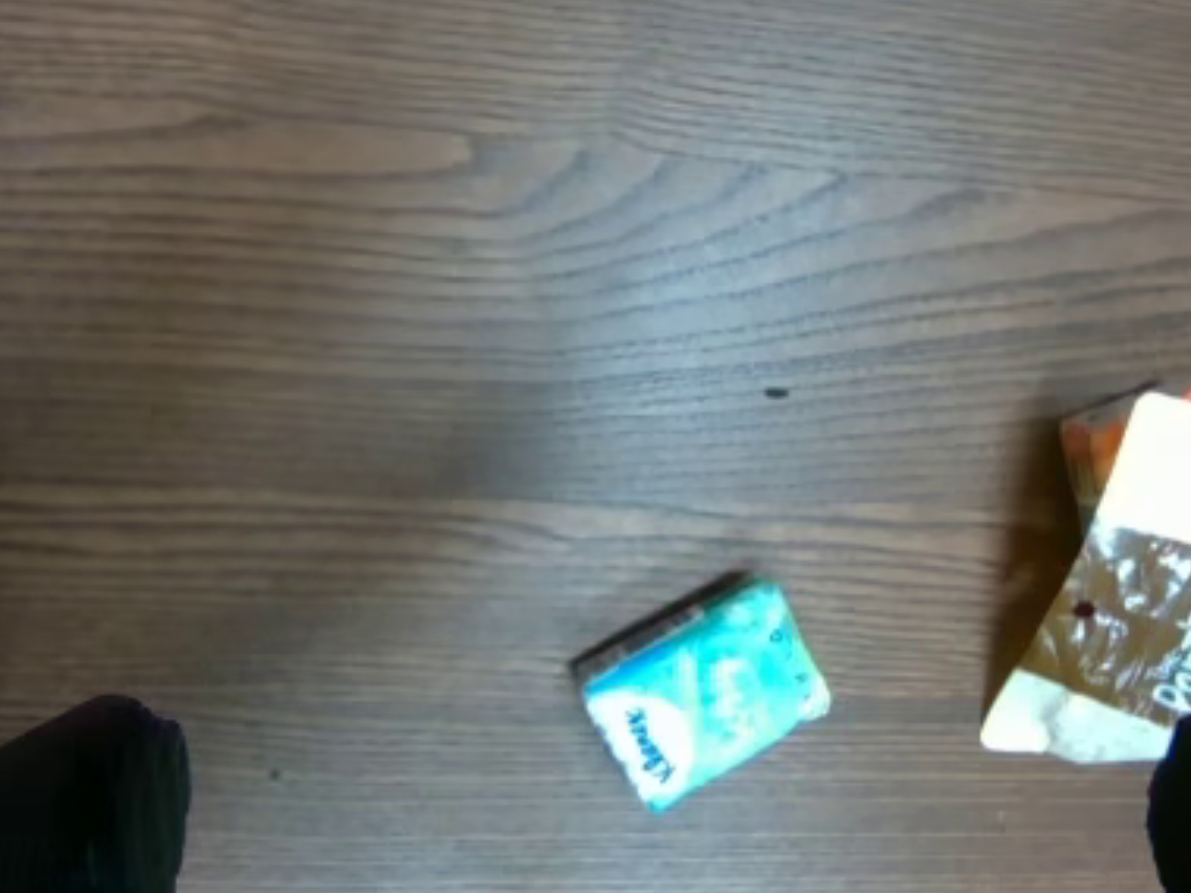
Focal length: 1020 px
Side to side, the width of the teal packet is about 0.07 m.
